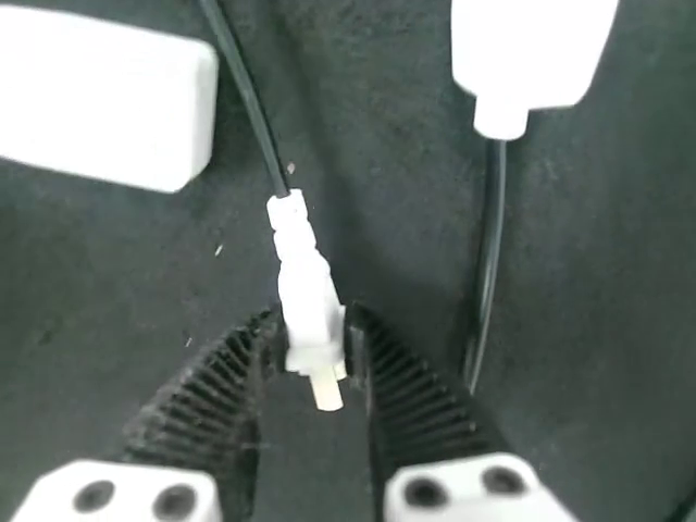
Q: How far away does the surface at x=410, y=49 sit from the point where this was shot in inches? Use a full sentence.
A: The scene depth at the surface at x=410, y=49 is 4.4 inches.
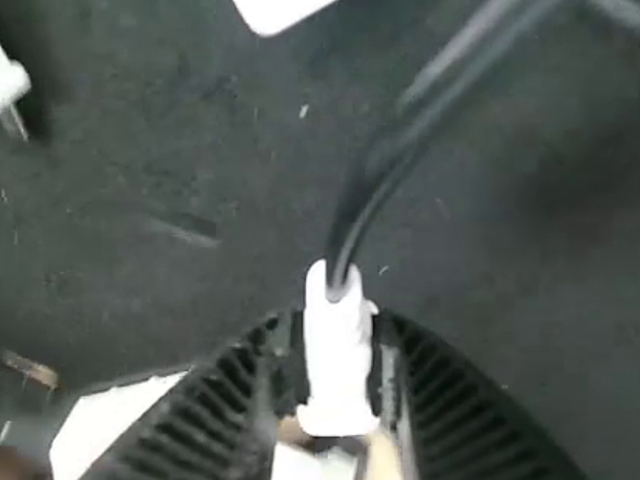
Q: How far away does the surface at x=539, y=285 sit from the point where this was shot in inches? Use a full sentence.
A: The scene depth at the surface at x=539, y=285 is 7.3 inches.
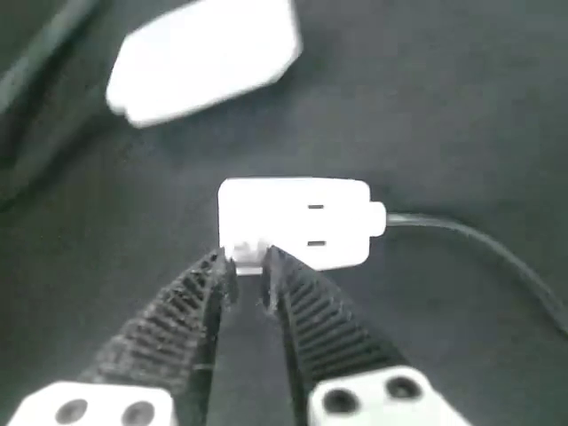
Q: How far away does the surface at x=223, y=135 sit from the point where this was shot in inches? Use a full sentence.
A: The scene depth at the surface at x=223, y=135 is 5.9 inches.
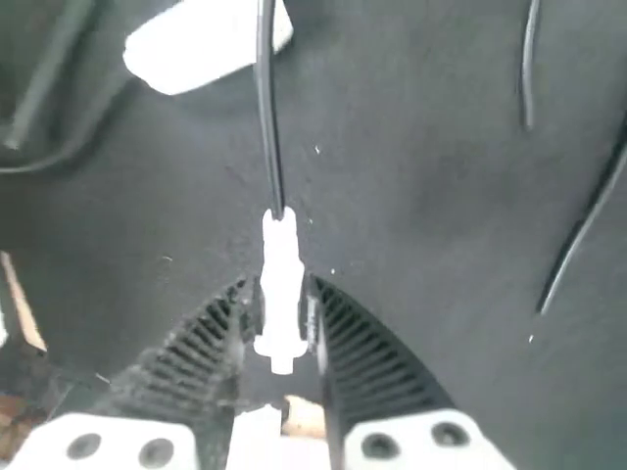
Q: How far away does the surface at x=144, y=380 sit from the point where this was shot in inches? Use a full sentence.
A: The scene depth at the surface at x=144, y=380 is 3.5 inches.
